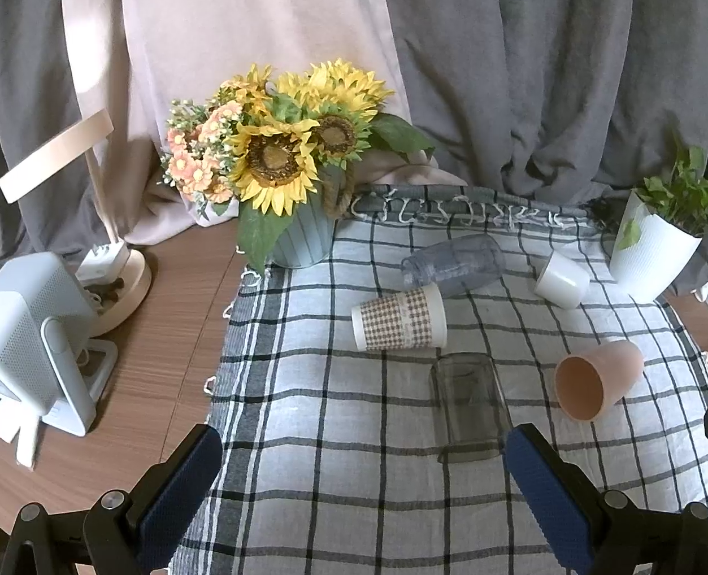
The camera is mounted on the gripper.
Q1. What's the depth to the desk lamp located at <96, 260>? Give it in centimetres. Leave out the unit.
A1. 45.9

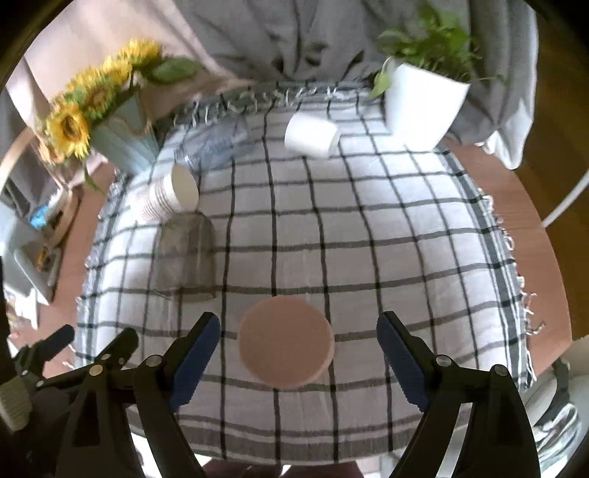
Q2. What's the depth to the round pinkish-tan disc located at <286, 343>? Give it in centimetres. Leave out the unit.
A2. 12.5

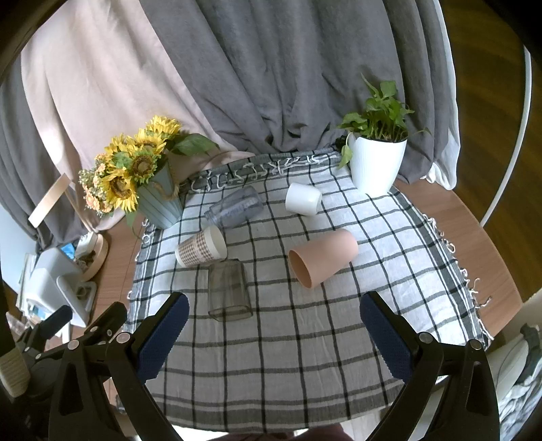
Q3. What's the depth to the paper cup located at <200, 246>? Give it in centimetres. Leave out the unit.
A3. 38.0

